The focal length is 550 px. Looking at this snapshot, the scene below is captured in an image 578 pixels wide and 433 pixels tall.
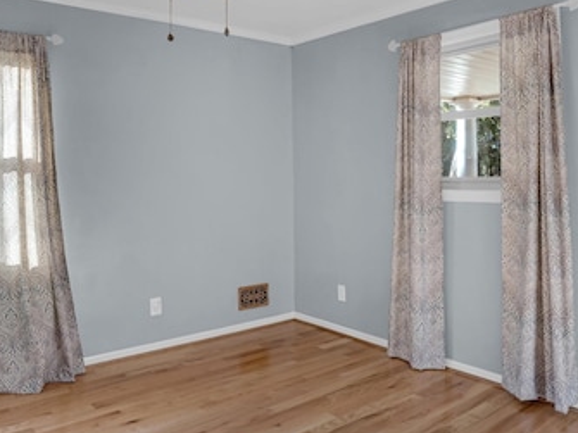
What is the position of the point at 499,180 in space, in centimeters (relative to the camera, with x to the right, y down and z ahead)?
(133, -23, 338)

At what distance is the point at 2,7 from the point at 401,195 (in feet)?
9.34

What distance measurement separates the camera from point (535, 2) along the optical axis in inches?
120

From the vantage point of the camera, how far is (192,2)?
150 inches

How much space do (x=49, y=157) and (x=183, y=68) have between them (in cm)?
126

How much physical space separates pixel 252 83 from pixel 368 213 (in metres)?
1.49

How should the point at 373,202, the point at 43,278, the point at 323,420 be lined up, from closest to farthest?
the point at 323,420
the point at 43,278
the point at 373,202

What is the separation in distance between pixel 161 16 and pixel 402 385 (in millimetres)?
3092

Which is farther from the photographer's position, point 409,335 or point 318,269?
point 318,269

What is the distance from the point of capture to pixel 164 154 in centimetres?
419

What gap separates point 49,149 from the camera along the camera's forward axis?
139 inches

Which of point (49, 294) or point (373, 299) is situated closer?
point (49, 294)

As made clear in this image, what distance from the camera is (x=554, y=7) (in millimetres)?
2892

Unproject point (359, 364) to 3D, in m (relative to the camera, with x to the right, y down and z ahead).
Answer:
(0.49, 1.01, 3.83)

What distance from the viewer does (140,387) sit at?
11.6 feet

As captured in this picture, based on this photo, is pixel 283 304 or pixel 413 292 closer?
pixel 413 292

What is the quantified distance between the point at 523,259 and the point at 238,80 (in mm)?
2665

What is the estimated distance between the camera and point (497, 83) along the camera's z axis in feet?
11.2

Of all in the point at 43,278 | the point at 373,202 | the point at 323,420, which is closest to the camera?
the point at 323,420

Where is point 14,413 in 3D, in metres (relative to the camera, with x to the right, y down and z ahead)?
(-1.51, 1.08, 3.22)

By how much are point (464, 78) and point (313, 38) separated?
153cm

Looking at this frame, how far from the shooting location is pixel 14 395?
136 inches

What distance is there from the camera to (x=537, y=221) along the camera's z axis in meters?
3.00
